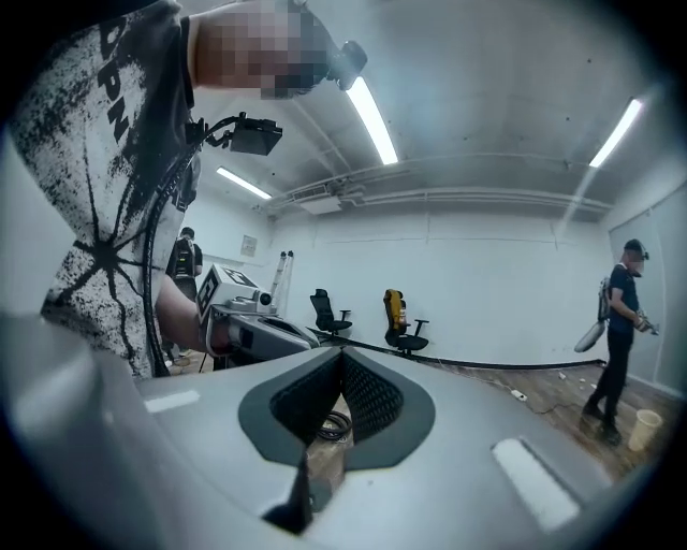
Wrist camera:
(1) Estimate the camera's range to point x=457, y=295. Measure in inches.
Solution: 101.8 inches
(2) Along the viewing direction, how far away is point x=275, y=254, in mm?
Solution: 5158 millimetres
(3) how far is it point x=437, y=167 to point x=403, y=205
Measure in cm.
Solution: 112.4 centimetres
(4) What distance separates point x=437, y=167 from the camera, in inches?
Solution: 100.5 inches
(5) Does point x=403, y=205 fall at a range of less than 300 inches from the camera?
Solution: yes
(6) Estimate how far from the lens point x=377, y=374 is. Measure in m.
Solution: 0.074 metres
